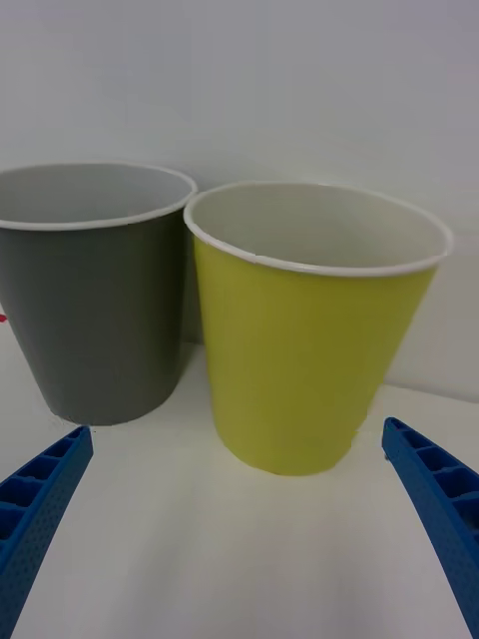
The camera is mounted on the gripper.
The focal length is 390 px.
Input: What would you say the width of the light green bin seen at (309, 349) is? Tell me briefly.
Output: 17.2 centimeters wide.
Input: Compare the light green bin seen at (309, 349) with the gray bin seen at (95, 301): which one is closer to the camera? Answer in a sentence.
Output: It looks like the light green bin is nearer.
Input: How far does the light green bin seen at (309, 349) extend at its longest? Tell me briefly.
Output: Roughly 27.2 centimeters.
